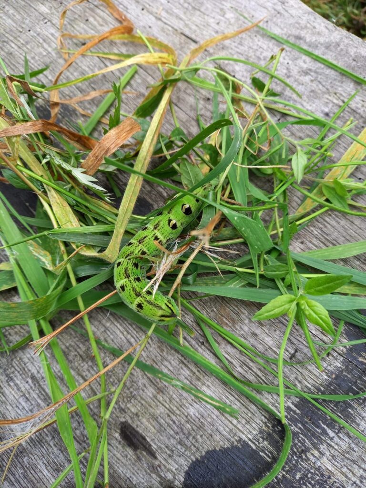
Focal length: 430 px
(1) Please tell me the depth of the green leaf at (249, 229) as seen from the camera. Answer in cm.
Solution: 17.9cm
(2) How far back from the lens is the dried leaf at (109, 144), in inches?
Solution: 7.1in
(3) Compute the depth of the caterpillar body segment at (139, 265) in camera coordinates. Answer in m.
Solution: 0.182m
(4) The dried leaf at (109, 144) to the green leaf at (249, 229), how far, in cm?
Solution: 6.8cm
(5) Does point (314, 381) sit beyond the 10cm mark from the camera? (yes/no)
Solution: Yes
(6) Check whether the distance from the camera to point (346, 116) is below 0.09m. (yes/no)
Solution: No
